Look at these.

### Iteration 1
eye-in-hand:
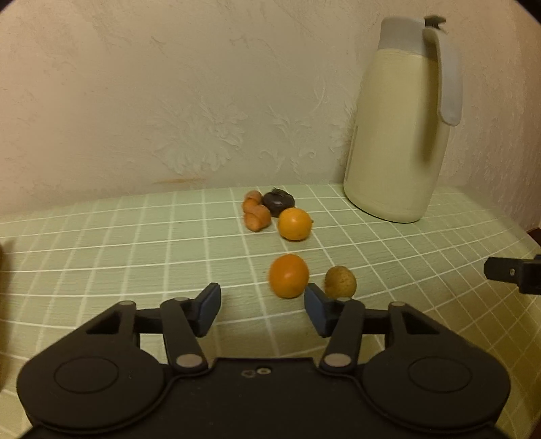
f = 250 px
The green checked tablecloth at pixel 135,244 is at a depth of 0.228 metres.
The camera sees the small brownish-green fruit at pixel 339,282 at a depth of 0.181 metres.
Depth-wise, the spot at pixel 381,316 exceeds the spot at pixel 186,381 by 0.039 metres.

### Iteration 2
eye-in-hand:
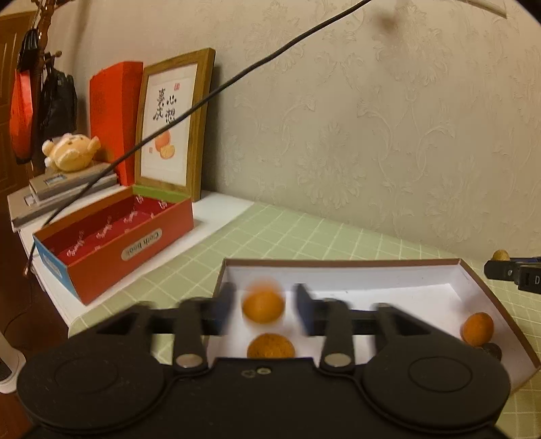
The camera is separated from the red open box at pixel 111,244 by 0.270 metres.
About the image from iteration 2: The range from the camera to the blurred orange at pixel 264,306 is 0.142 metres.
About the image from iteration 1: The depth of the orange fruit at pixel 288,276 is 0.177 metres.
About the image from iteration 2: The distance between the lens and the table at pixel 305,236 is 0.404 metres.
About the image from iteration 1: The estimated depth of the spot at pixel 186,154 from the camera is 0.327 metres.
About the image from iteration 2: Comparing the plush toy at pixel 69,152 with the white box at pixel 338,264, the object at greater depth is the plush toy.
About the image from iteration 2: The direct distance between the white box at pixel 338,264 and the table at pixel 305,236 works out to 0.129 metres.
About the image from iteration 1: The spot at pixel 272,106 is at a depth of 0.322 metres.
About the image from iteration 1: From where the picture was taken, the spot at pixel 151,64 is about 0.248 metres away.
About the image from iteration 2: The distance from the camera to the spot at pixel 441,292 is 0.281 metres.
